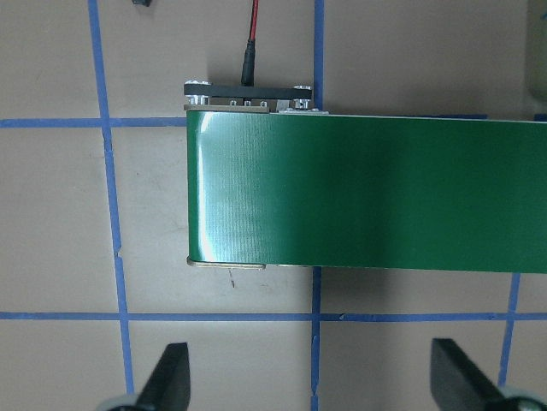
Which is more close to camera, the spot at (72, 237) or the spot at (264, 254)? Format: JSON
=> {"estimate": "spot at (264, 254)"}
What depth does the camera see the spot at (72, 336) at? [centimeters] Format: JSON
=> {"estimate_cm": 50.5}
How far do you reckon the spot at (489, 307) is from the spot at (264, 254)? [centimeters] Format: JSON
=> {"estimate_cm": 29.8}
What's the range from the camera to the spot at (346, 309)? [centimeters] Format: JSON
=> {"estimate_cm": 49.2}
